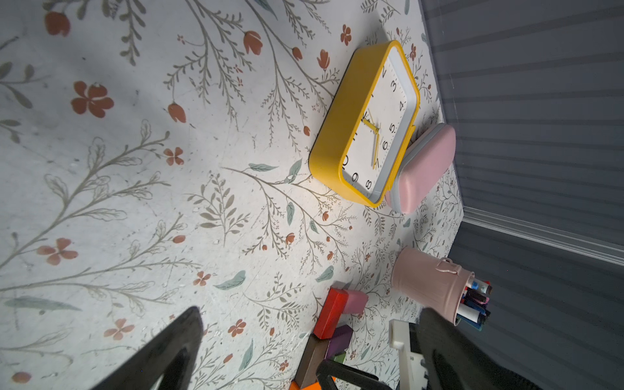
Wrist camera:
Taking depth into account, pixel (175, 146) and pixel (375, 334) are 46.6 cm apart.
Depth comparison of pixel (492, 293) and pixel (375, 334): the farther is pixel (492, 293).
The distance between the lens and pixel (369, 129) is 23.5 cm.
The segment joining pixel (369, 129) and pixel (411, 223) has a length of 27.6 cm.
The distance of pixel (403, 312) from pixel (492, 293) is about 33.4 cm.
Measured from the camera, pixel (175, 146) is 14.4 cm away.
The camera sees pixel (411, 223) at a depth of 44.1 cm.
